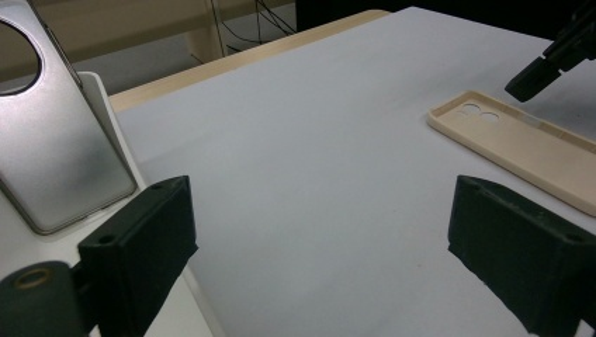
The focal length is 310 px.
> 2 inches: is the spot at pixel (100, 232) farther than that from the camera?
yes
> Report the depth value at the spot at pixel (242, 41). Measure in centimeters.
I'd estimate 215.5 centimeters.
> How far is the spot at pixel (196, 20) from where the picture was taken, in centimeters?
Somewhere near 157.0 centimeters.
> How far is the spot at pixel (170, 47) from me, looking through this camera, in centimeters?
229.9 centimeters from the camera.
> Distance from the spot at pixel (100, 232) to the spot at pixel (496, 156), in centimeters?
30.7 centimeters or so.
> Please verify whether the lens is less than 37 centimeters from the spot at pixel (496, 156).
yes
